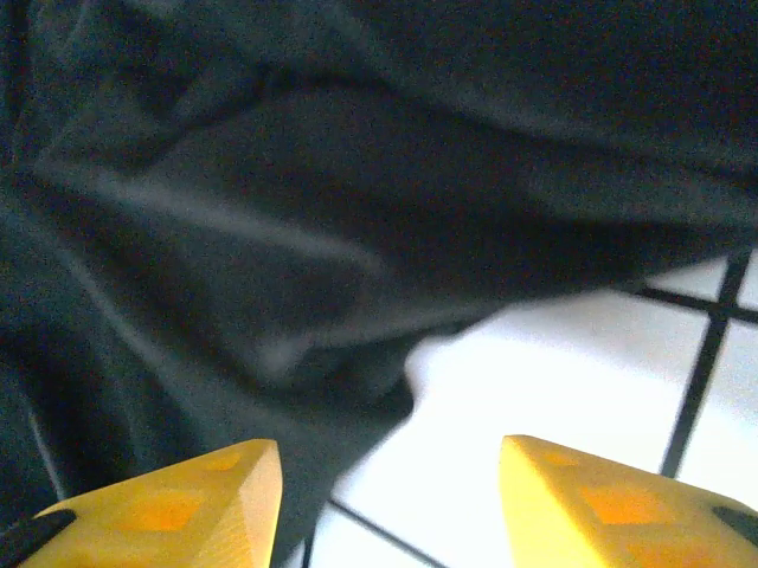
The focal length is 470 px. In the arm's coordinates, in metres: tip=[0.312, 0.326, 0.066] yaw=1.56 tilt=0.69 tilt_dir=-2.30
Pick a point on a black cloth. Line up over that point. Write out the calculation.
Black cloth: pixel (258, 194)
Spot straight below the gripper: (481, 400)
Gap right in the image ≈ -0.059 m
Gap up in the image ≈ 0.062 m
Image right, in the arm's axes = (cos(yaw), sin(yaw)) = (cos(1.56), sin(1.56)) = (0.011, 1.000)
Image up, in the arm's axes = (-sin(yaw), cos(yaw)) = (-1.000, 0.011)
Move = gap right * image right + gap up * image up = -0.059 * (0.011, 1.000) + 0.062 * (-1.000, 0.011) = (-0.063, -0.058) m
Target = tip + move = (0.312, 0.326) + (-0.063, -0.058) = (0.249, 0.268) m
Distance to move = sqrt((-0.063)^2 + (-0.058)^2) = 0.086 m
Lined up to begin with (within 0.02 m)? 0.086 >= 0.02, so no
